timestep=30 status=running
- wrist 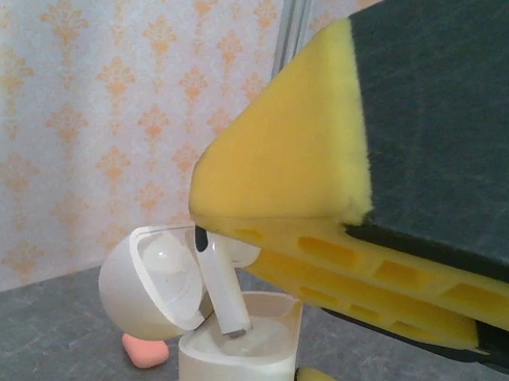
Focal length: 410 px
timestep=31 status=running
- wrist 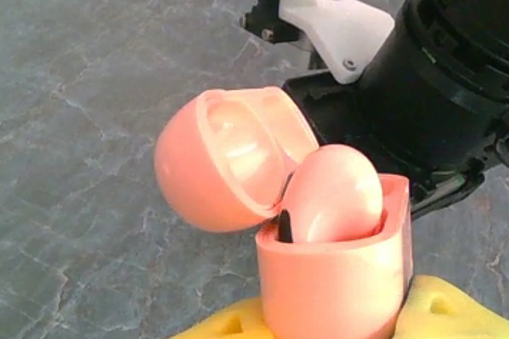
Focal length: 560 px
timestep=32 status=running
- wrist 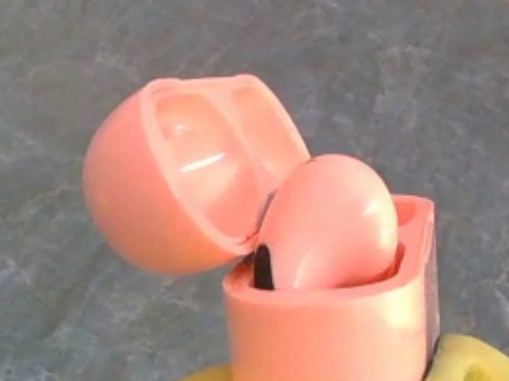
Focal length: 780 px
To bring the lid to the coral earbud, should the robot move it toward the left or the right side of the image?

Right

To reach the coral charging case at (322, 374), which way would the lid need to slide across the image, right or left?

Right

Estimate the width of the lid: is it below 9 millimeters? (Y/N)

N

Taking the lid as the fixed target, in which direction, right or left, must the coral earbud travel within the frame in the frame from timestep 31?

Left

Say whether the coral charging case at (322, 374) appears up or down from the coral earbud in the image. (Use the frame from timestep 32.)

Down

